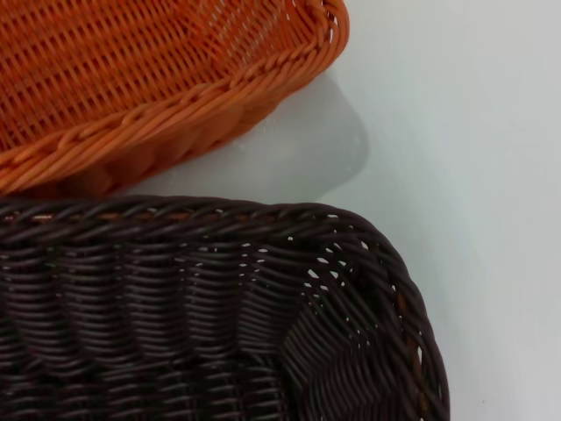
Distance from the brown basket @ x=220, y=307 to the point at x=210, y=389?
4.3cm
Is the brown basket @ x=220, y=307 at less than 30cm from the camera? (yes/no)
Yes
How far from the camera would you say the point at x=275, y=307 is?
23.8cm
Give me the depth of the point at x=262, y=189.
30.2cm
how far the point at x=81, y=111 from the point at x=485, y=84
25.7cm
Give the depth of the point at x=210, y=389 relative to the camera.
24.8cm
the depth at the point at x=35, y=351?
23.3cm
